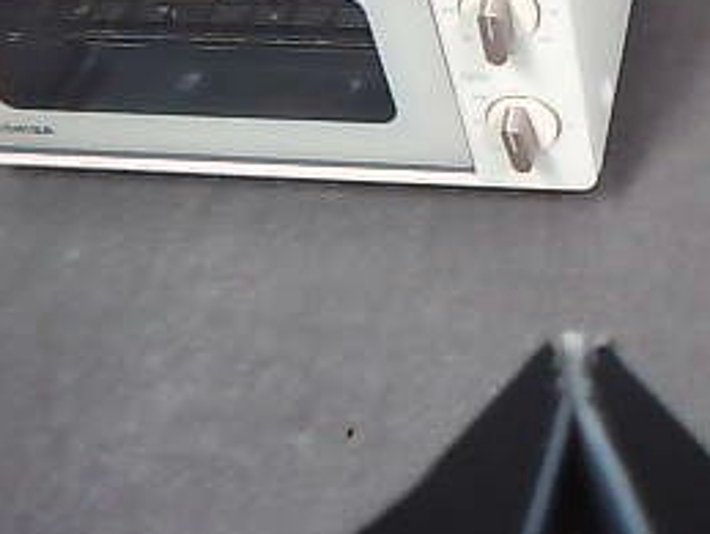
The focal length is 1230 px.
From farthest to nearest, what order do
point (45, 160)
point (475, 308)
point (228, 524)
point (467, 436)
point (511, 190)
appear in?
point (45, 160)
point (511, 190)
point (475, 308)
point (228, 524)
point (467, 436)

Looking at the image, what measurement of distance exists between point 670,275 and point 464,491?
54.0 centimetres

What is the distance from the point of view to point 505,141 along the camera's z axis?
23.34 inches

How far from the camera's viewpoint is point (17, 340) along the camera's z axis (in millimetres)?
687

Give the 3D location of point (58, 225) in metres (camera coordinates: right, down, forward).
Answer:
(-0.160, -0.025, 0.728)

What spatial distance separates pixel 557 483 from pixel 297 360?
1.750ft

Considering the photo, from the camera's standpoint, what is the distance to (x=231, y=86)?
2.165 ft

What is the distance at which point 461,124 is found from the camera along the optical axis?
2.003 ft

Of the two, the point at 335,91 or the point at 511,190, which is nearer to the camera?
the point at 335,91

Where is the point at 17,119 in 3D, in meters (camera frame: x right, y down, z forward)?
(-0.176, -0.080, 0.696)

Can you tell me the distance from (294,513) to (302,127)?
19.0 cm

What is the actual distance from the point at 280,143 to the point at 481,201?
111mm

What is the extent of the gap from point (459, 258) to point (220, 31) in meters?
0.167

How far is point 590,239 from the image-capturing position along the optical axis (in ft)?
2.103

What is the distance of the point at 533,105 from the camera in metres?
0.582

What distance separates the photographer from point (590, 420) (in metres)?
0.110

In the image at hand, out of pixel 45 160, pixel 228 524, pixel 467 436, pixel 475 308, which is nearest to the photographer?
pixel 467 436

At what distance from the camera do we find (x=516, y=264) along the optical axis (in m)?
0.642

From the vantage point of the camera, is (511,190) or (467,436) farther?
(511,190)

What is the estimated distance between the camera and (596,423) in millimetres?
110

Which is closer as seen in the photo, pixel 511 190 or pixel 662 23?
pixel 511 190

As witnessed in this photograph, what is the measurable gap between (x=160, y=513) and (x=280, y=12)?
0.775 feet

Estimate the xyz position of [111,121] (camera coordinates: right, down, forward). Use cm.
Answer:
(-12.6, -7.7, 67.9)
